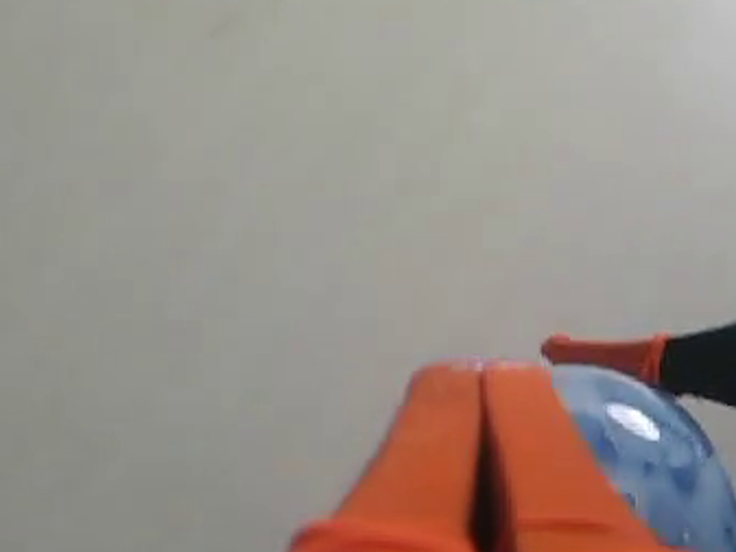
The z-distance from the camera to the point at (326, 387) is 486 mm.
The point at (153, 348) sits 500 mm from the camera.
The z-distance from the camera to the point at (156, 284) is 512 mm.
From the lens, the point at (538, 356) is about 485 mm away.
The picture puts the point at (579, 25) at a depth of 556 mm.
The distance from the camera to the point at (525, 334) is 489 mm.
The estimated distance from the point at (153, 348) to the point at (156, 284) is 31 mm.
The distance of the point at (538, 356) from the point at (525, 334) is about 12 mm.
